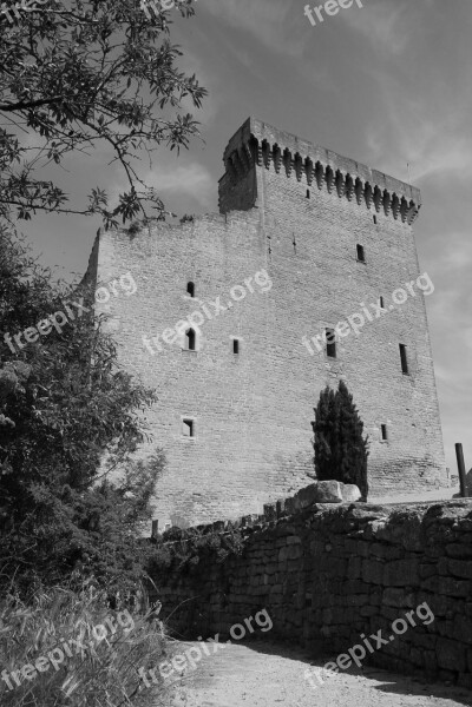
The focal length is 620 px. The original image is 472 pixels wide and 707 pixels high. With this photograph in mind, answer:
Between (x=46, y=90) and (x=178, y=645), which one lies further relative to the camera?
(x=178, y=645)

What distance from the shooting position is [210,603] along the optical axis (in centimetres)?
973

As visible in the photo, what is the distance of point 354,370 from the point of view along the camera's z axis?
21.9 metres

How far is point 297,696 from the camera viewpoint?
485 cm

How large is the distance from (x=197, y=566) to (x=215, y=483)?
7.46 meters

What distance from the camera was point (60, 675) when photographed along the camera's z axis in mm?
3912

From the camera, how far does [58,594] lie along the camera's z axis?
605 cm

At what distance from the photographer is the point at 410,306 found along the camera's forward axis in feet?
81.3

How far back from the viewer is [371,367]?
2239 centimetres

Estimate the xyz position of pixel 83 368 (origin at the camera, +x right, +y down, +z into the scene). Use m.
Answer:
(-1.68, 0.16, 6.80)

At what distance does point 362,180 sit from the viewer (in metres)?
25.0

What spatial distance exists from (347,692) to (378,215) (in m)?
22.8

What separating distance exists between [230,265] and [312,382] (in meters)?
4.71

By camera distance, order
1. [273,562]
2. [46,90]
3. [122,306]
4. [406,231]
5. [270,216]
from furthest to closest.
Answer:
[406,231]
[270,216]
[122,306]
[273,562]
[46,90]

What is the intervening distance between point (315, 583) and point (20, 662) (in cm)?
400

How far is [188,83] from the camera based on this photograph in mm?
5262

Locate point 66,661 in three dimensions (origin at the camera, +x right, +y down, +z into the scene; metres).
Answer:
(-1.11, 2.03, 4.08)

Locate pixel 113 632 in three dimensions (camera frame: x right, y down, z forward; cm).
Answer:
(-96, 220, 489)

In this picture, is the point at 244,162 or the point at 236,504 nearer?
the point at 236,504

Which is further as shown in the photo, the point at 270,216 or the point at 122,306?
the point at 270,216

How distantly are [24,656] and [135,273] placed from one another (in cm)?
1509

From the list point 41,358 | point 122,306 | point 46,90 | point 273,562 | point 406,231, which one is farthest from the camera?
point 406,231

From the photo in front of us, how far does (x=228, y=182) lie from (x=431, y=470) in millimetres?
13326
